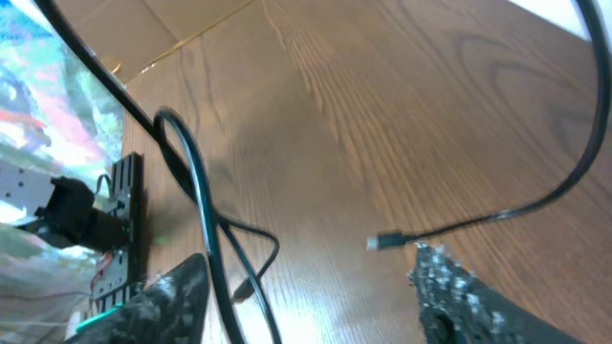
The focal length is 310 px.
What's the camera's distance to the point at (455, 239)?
approximately 35.0 cm
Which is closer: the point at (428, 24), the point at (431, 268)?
the point at (431, 268)
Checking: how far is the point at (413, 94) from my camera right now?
approximately 47.7 cm
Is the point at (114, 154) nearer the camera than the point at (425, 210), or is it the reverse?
the point at (425, 210)
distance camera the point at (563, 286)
approximately 29.3 cm
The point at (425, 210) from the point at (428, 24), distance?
approximately 35.2 cm
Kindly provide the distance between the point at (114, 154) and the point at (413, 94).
approximately 104.7 cm
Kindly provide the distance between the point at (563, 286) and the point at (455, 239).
approximately 10.0 cm
